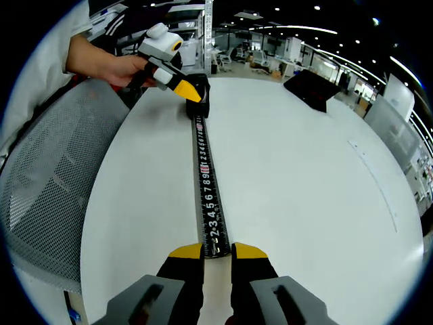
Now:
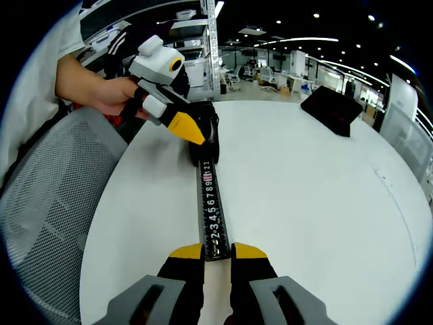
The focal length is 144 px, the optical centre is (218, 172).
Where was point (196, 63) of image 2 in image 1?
[189, 44]
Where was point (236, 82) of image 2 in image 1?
[227, 63]
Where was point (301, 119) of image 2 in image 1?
[282, 95]
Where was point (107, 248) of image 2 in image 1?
[116, 181]
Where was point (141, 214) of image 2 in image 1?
[148, 152]
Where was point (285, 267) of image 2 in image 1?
[261, 185]
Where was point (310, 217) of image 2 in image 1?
[280, 156]
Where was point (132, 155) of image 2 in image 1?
[136, 117]
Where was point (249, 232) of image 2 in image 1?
[231, 160]
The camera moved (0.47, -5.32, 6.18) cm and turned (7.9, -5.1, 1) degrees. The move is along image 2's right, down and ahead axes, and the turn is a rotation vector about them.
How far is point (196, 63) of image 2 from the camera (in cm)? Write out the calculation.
In image 1: (189, 44)
Lens distortion: too large to triangulate
Estimated depth: about 88.8 cm
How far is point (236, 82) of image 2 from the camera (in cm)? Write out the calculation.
In image 1: (227, 63)
Lens distortion: too large to triangulate
Estimated depth: about 422.8 cm
